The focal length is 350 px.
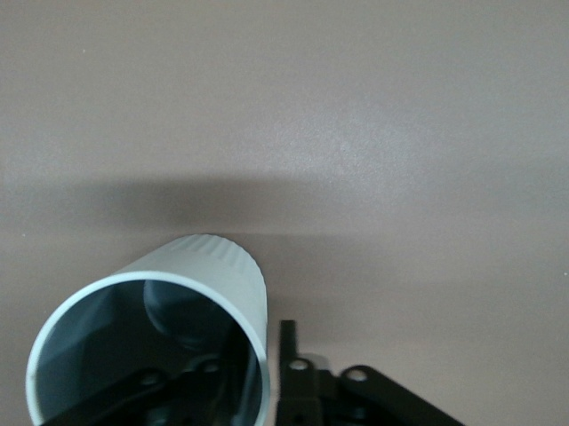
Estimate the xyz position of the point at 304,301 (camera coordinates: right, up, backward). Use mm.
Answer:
(11, -54, -214)

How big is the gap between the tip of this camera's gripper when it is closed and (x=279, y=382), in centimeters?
5.6

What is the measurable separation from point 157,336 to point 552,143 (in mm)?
270

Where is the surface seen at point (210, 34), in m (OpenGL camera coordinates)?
(-0.044, 0.104, -0.196)

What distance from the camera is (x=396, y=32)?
0.20 meters

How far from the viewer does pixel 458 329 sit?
0.22 meters

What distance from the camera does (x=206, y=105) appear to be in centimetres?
20.0

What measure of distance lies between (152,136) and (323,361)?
0.570 feet

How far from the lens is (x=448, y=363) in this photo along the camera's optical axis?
0.727 feet

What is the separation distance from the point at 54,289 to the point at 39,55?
0.451 feet

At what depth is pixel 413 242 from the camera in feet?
0.70

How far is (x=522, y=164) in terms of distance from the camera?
0.21 m

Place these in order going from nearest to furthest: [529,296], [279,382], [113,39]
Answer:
1. [279,382]
2. [113,39]
3. [529,296]

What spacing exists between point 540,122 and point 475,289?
110mm

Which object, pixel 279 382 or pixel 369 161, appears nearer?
pixel 279 382

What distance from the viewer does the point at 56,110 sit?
7.77 inches

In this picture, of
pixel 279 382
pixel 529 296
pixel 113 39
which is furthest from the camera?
pixel 529 296

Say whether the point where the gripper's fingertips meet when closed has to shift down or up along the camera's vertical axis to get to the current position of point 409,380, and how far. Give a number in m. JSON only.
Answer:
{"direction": "down", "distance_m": 0.048}

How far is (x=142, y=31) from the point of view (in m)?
0.20

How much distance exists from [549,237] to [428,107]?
11.4 centimetres

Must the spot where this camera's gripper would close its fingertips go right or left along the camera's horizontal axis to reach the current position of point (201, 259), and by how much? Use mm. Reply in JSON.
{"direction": "left", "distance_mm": 29}

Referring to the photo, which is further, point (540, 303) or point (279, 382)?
point (540, 303)

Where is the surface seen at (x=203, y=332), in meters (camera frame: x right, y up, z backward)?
(-0.053, -0.074, -0.216)

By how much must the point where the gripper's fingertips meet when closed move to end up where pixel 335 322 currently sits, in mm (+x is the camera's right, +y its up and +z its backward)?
(42, -9, -53)

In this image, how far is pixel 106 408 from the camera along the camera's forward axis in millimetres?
96

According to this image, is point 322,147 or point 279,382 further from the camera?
point 322,147

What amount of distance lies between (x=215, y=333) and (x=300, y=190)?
10.4 centimetres
